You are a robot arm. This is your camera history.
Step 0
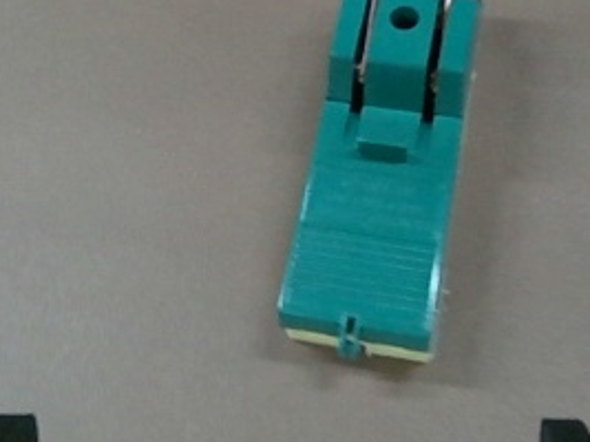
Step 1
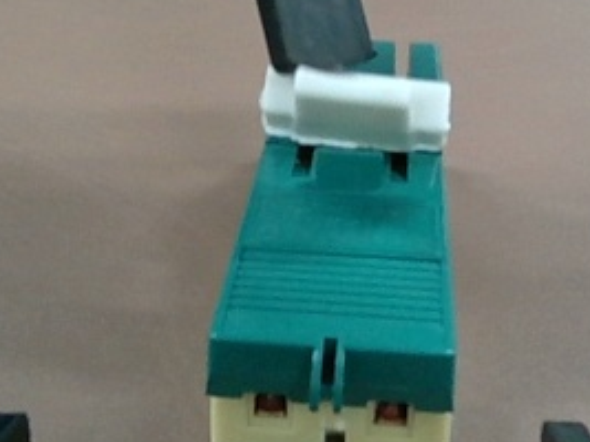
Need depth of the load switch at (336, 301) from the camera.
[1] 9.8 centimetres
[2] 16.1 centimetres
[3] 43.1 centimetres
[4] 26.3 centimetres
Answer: [2]
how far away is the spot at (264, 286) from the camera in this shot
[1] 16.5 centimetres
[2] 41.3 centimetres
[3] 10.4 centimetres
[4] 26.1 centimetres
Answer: [1]
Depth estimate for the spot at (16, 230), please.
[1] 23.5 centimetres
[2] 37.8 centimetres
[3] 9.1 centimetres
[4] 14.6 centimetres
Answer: [1]
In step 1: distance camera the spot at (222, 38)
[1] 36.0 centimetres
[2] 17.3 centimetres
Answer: [1]
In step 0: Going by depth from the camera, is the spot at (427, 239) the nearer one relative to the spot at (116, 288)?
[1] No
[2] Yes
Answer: [2]
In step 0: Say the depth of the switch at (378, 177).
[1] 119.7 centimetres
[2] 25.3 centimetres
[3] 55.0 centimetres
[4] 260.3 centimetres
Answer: [2]
